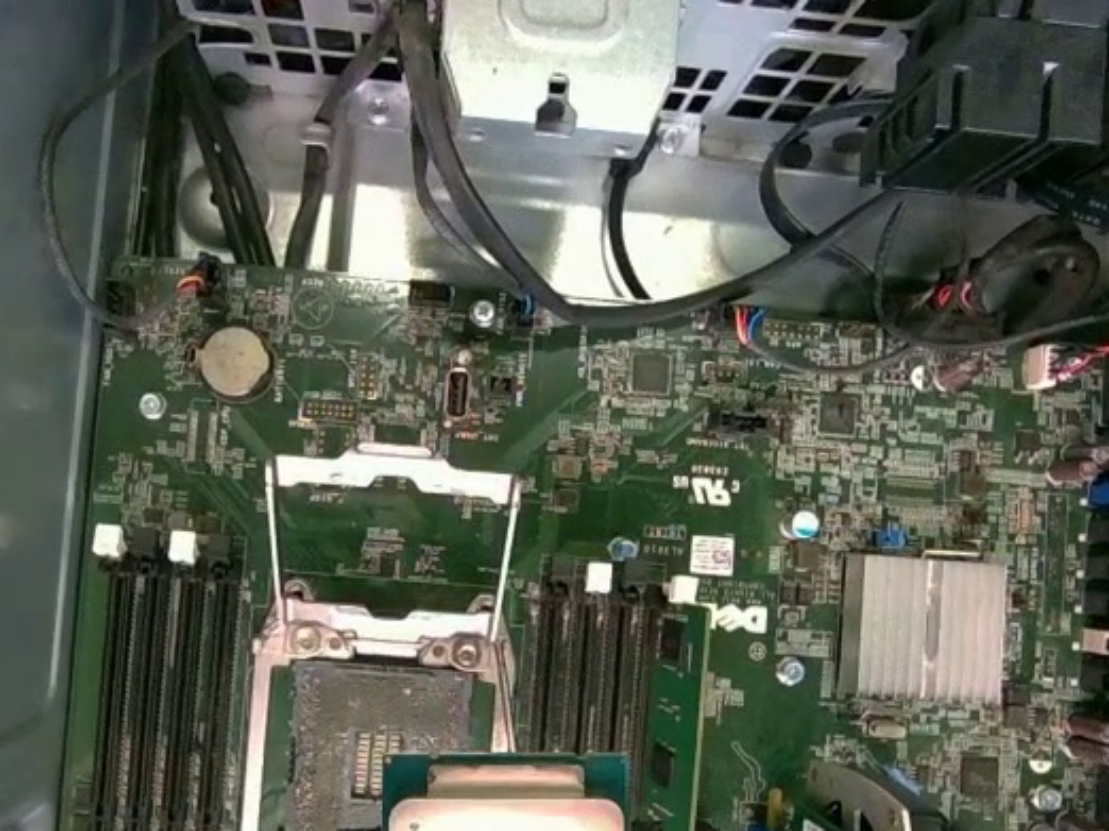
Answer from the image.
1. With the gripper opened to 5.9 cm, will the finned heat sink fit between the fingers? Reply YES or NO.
YES
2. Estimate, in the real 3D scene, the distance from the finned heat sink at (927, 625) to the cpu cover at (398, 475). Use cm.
16.0 cm
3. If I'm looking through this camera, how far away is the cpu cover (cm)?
24.9 cm
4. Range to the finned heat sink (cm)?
24.3 cm
